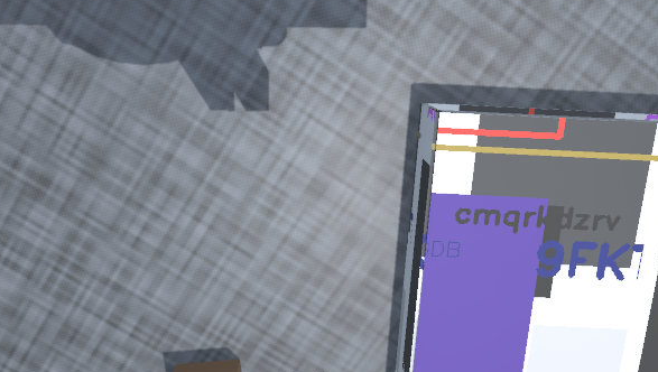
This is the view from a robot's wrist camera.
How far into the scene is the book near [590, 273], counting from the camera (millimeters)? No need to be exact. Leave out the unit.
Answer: 180
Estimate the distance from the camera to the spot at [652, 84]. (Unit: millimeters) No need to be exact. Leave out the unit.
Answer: 189
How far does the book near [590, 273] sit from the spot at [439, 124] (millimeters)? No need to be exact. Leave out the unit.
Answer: 68
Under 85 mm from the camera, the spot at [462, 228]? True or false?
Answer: False.
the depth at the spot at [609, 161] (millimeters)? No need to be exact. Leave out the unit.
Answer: 171
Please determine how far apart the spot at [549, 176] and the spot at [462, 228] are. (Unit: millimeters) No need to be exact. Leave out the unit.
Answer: 30
